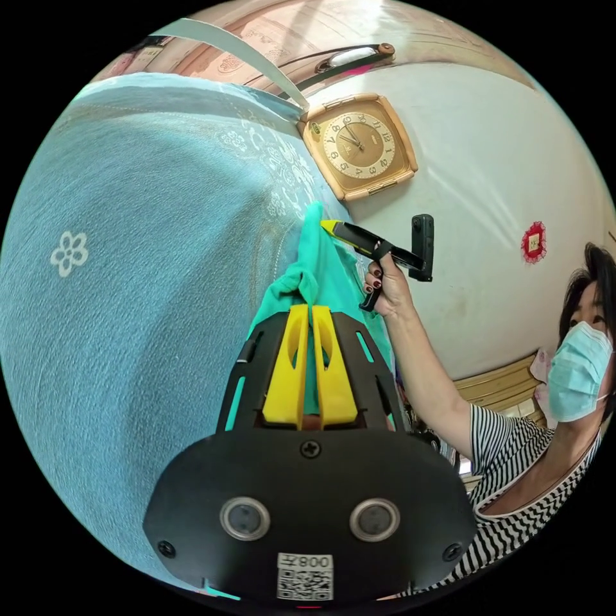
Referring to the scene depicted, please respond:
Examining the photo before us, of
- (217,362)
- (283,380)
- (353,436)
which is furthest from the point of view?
(217,362)

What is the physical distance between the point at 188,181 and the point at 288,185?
0.788ft

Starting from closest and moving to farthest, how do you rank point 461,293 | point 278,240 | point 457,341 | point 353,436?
point 353,436 < point 278,240 < point 461,293 < point 457,341

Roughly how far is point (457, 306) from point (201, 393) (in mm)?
1475

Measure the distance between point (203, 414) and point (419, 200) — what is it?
3.431 ft

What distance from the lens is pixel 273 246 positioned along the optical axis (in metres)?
0.220

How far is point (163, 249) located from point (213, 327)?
6.8 cm

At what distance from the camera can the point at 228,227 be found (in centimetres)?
15.4

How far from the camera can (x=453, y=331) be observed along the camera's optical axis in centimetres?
121.0

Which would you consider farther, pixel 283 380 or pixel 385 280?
pixel 385 280

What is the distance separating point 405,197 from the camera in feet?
2.290

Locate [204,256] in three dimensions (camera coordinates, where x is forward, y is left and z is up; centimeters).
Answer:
(12.6, 8.5, 4.5)

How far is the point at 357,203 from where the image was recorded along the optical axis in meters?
0.774

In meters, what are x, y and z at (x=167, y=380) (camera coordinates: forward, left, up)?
(0.083, 0.086, -0.041)

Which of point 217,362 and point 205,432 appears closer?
point 205,432

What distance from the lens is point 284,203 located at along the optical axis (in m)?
0.276

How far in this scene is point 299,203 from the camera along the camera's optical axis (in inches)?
13.26

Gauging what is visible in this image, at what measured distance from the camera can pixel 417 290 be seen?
1049mm

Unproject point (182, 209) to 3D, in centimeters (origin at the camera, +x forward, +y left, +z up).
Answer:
(11.1, 10.5, 8.5)

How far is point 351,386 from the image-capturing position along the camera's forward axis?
7.3cm

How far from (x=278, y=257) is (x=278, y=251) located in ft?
0.036
